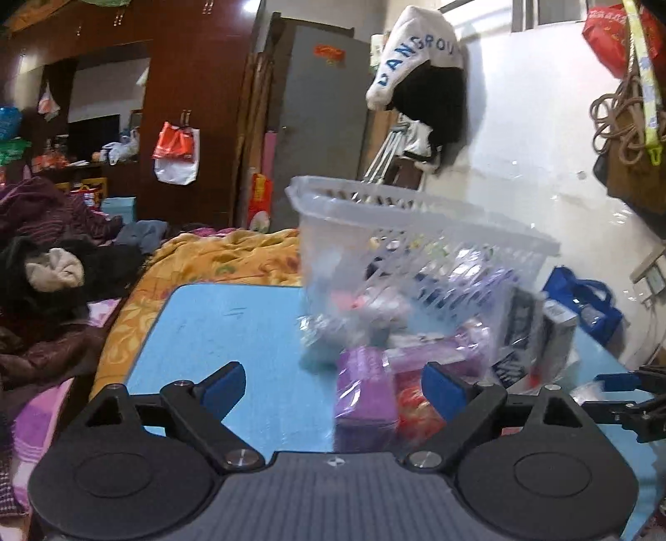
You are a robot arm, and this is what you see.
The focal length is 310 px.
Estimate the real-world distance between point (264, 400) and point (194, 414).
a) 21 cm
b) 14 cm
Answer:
b
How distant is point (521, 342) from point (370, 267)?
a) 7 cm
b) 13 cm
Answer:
b
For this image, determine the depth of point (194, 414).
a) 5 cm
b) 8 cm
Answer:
b
